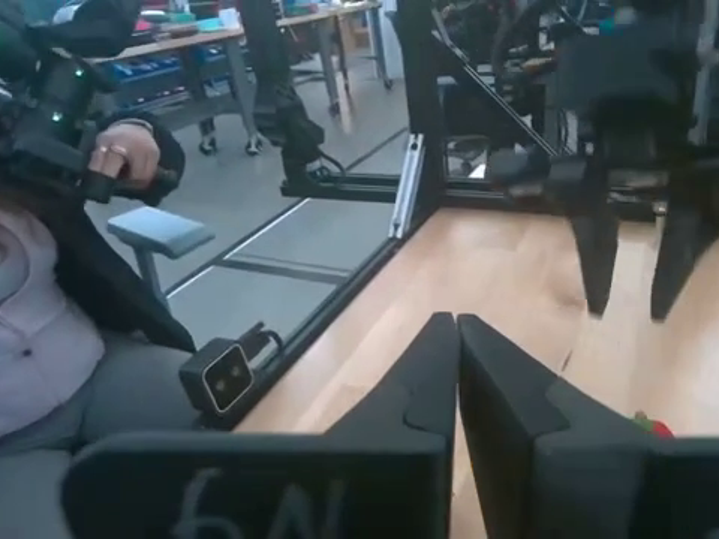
Prompt: Tell me the distance from the viewpoint to the point at (297, 234).
A) 1.34 m B) 1.94 m C) 4.07 m D) 2.81 m
Response: D

Prompt: Tell me the distance from the viewpoint to the point at (343, 244).
A) 2.57 m B) 5.24 m C) 10.68 m
Response: A

Prompt: Tell me the distance from the viewpoint to the point at (355, 475).
A) 0.02 m B) 0.07 m C) 0.13 m D) 0.03 m
Response: D

Prompt: Tell me the distance from the viewpoint to the point at (716, 231).
A) 0.70 m B) 0.42 m C) 1.19 m D) 0.25 m
Response: D

Prompt: Tell me the distance from the viewpoint to the point at (613, 110).
A) 0.23 m B) 0.42 m C) 0.13 m D) 0.76 m
Response: A

Prompt: Tell me the distance from the viewpoint to the point at (631, 387).
A) 0.36 m B) 0.22 m
Response: A

Prompt: Would you say the point at (477, 228) sits under 2 m away from the camera?
A) No B) Yes
Response: B

Prompt: Distance of the point at (631, 387) relative to the point at (297, 234)?
A) 0.66 m B) 4.94 m C) 2.52 m D) 1.29 m
Response: C

